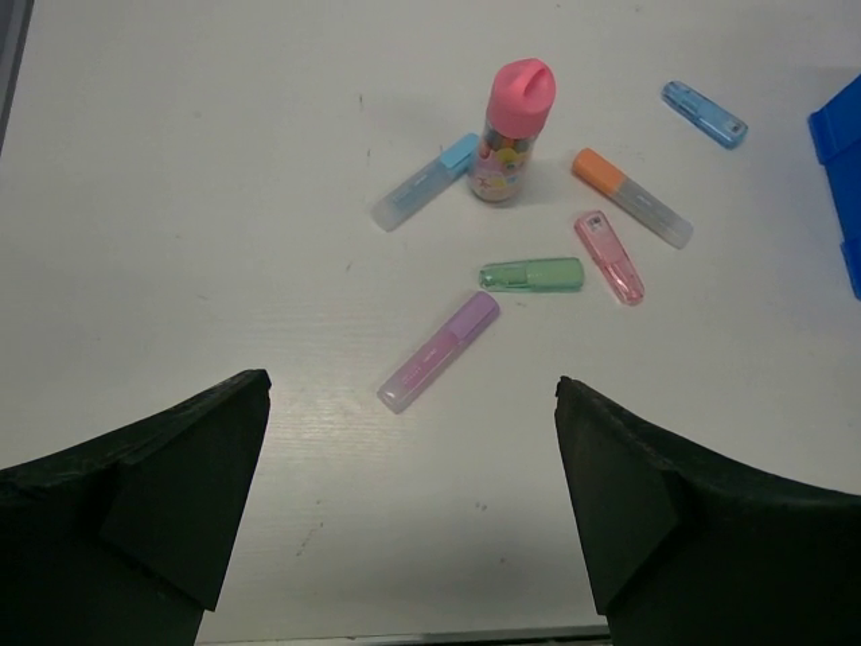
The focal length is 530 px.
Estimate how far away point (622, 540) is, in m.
0.097
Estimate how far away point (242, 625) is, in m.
0.356
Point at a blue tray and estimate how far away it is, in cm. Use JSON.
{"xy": [836, 127], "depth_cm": 47.1}
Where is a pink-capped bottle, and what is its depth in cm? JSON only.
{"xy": [525, 84], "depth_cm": 33.1}
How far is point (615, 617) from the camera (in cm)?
10.0
